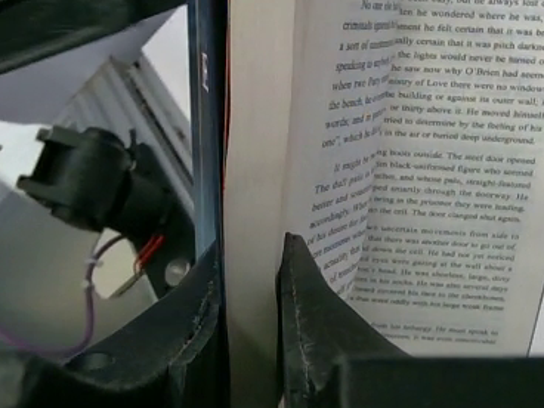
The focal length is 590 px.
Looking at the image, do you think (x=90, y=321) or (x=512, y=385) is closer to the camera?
(x=512, y=385)

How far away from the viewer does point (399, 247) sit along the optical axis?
9.14 inches

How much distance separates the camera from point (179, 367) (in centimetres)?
7.1

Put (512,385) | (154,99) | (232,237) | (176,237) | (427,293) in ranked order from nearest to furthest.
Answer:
(512,385) < (232,237) < (427,293) < (176,237) < (154,99)

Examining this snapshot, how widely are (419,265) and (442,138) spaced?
0.174 ft

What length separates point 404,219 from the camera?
22.8 cm

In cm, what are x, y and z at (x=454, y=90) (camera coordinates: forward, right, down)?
(20.7, 6.6, -4.1)

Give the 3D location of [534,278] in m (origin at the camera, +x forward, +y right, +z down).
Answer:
(0.229, 0.103, 0.029)

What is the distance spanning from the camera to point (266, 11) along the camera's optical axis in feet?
0.311

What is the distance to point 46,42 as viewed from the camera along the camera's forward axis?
0.206 m

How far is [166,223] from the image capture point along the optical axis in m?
0.594

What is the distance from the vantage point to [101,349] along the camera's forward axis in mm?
79

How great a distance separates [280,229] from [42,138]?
0.452 meters

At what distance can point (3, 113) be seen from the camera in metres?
0.784

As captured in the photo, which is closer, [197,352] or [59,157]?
[197,352]

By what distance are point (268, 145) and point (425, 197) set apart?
0.445 ft

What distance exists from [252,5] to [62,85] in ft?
2.521

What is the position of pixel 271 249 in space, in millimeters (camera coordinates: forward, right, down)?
(112, 0, 8)

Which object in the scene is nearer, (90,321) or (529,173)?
(529,173)

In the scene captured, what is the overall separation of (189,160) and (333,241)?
1.509 ft

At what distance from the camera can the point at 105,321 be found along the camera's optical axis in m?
0.607

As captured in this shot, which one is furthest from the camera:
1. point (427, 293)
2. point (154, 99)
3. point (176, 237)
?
point (154, 99)

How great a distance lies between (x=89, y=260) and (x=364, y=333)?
602 mm
